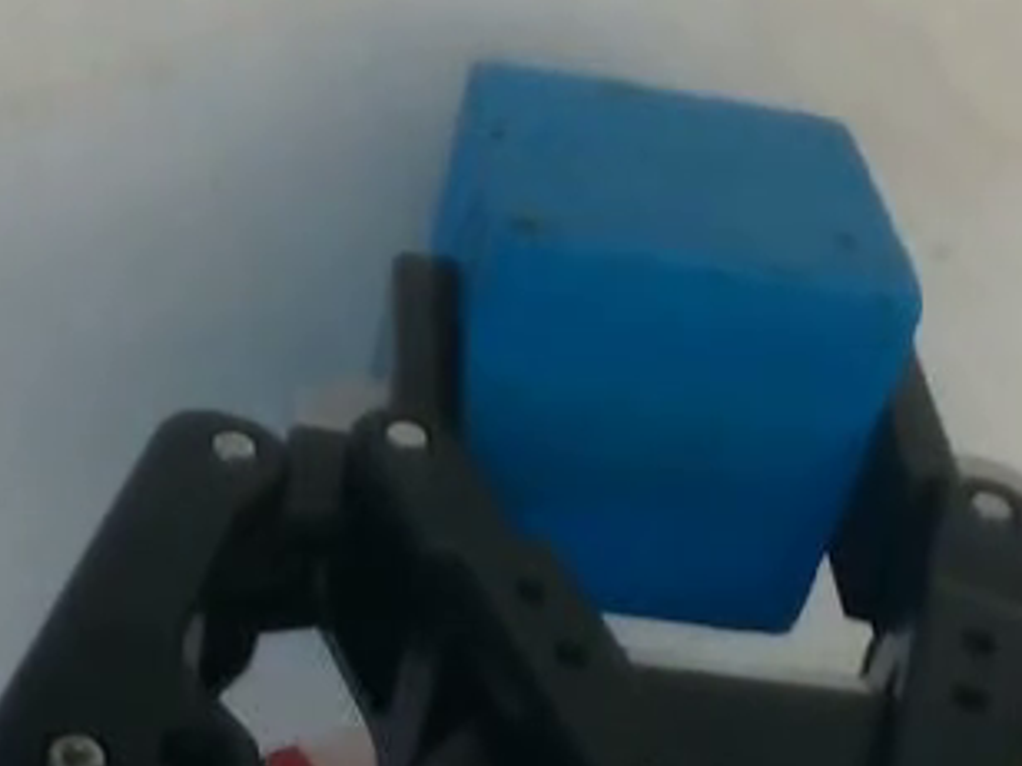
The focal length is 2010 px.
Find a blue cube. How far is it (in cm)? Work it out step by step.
Location: (691, 280)
Edge pixels: (465, 321), (890, 393)
Size in the image = sqrt((890 - 465)^2 + (393 - 321)^2) = 431 px
Physical size ≈ 4.3 cm
Distance from the camera = focal length * physical size / size in the image = 2010 * 4.3 / 431 = 20.1 cm
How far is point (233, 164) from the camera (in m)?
0.32
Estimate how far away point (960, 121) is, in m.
0.32
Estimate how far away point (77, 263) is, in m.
0.33
